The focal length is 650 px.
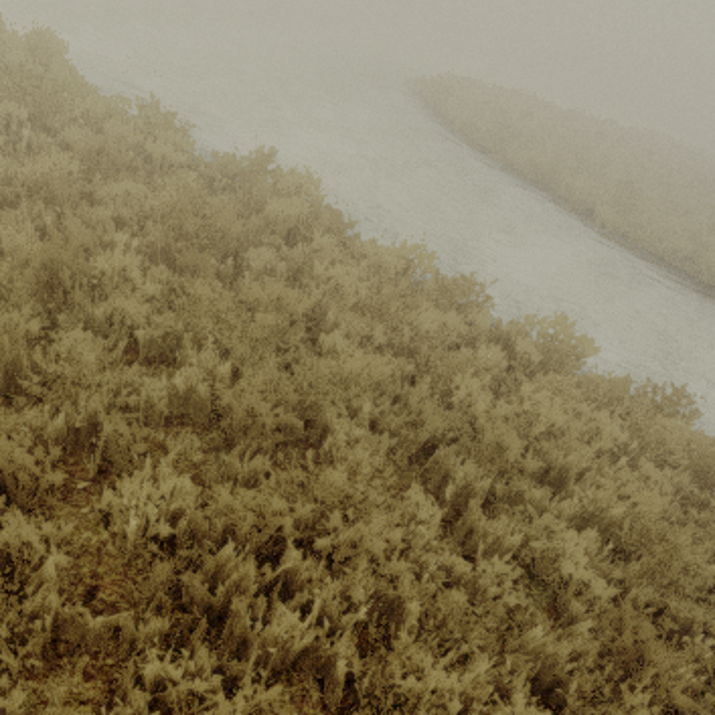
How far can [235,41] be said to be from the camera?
20.4m

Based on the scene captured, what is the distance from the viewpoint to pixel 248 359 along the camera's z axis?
214 inches

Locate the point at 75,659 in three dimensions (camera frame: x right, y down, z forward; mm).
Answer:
(-1404, 1505, 3011)

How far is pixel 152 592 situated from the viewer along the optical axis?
334cm

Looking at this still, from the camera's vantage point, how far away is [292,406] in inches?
206

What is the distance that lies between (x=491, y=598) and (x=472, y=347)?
3823 millimetres

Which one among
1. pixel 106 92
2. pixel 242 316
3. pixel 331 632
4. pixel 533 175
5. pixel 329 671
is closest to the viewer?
pixel 329 671

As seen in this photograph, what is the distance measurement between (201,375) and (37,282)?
1668mm

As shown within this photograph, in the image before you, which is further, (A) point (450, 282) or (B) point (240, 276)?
(A) point (450, 282)

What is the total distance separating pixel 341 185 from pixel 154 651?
33.0ft

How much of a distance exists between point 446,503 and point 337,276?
2.78 m

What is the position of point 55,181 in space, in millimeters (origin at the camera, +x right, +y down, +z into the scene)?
(-2873, -1658, 5985)

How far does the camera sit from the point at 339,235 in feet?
27.2

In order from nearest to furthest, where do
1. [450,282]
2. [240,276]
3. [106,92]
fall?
[240,276], [450,282], [106,92]

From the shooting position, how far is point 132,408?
443cm

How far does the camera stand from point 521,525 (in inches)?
196

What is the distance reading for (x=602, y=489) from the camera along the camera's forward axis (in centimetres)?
542

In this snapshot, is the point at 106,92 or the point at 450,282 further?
the point at 106,92

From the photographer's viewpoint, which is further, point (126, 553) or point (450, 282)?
point (450, 282)

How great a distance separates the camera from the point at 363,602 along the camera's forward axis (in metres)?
3.72

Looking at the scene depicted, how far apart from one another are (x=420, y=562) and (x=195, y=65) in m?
15.1
